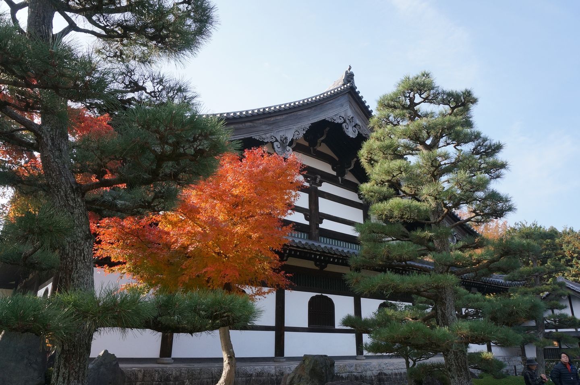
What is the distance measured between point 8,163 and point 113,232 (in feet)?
7.87

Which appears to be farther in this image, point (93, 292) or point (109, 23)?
point (109, 23)

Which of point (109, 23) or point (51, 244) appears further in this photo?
point (109, 23)

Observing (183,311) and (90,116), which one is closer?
(183,311)

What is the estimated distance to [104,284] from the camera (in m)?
8.64

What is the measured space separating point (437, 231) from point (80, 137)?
21.3 ft

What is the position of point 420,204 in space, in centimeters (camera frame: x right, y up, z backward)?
(267, -25, -802)

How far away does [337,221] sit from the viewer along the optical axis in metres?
13.3

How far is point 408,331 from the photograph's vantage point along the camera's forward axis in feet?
20.7

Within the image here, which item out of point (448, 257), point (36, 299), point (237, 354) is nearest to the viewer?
point (36, 299)

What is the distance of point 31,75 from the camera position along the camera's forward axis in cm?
369

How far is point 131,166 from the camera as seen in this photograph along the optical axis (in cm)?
446

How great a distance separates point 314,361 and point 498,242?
4.46 m

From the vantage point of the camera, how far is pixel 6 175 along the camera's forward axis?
5.04m

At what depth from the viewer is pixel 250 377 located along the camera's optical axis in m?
8.81

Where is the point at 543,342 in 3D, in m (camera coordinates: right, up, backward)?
(9.03, -5.32, -14.00)

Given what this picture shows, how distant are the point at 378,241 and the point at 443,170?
6.93 feet

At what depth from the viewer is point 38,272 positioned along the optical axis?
1302 cm

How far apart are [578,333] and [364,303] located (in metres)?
13.7

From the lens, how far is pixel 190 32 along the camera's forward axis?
5.23m

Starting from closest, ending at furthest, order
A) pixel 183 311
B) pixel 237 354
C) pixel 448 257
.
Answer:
pixel 183 311 < pixel 448 257 < pixel 237 354

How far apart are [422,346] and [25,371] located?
6480 millimetres

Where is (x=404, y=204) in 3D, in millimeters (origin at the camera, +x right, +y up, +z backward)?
(2286, -234, -7871)
